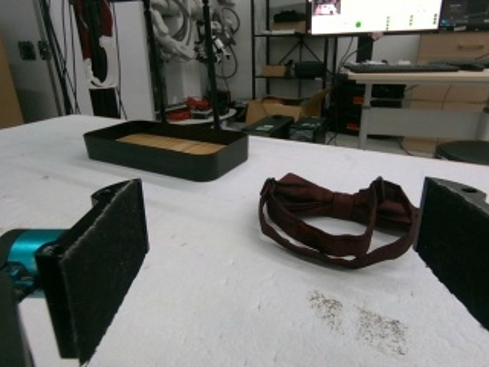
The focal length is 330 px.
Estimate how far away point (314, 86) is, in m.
3.183
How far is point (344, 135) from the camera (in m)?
2.895
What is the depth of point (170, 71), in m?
3.100
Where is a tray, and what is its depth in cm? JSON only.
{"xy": [185, 158], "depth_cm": 34.2}
